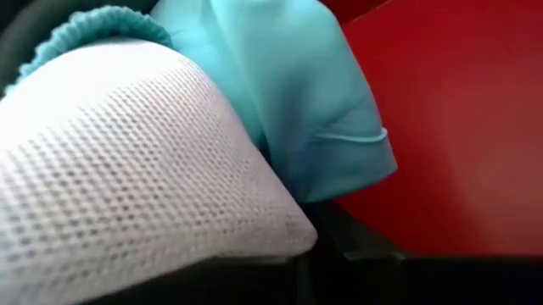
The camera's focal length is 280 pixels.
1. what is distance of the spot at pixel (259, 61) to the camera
It's 7.8cm away.
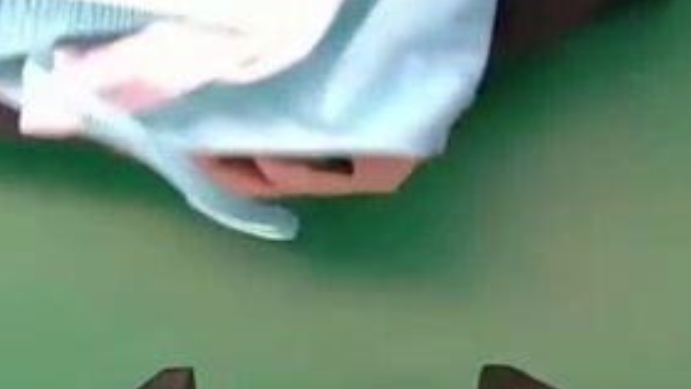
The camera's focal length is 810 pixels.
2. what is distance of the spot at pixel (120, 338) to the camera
It's 25.3cm away.
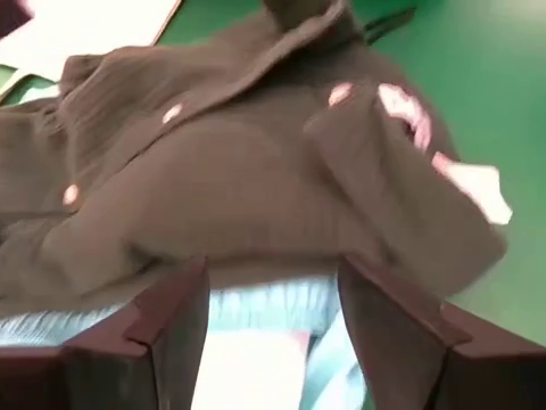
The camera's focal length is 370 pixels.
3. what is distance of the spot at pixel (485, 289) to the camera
It's 26.4cm away.
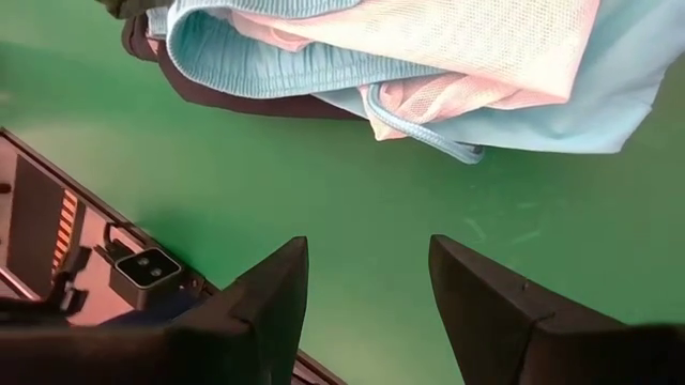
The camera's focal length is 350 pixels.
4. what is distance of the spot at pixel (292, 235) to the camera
It's 29.5cm away.
